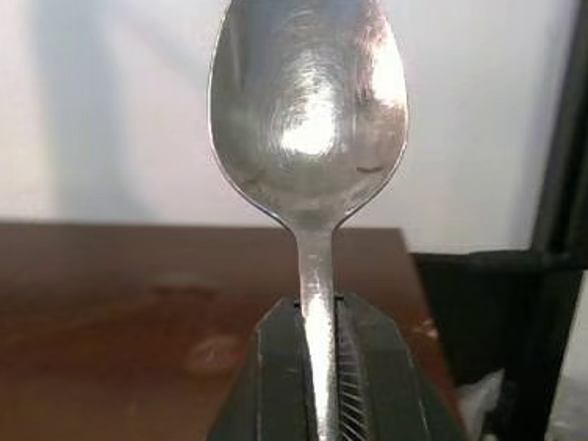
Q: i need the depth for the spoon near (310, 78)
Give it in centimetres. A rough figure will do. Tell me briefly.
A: Approximately 12 cm.
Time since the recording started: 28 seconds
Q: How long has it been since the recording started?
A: It has been 28 seconds.
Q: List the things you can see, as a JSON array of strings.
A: ["metal spoon", "dark gripper fingers", "reddish-brown surface", "pale wall"]
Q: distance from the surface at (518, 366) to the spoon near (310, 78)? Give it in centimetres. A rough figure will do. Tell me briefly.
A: Straight line: 76 cm.
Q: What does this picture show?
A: A shiny metal spoon is held upright by a dark gripper, with a reddish-brown surface and a pale wall blurred behind it.
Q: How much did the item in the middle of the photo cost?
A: I can't tell its price from the photo.
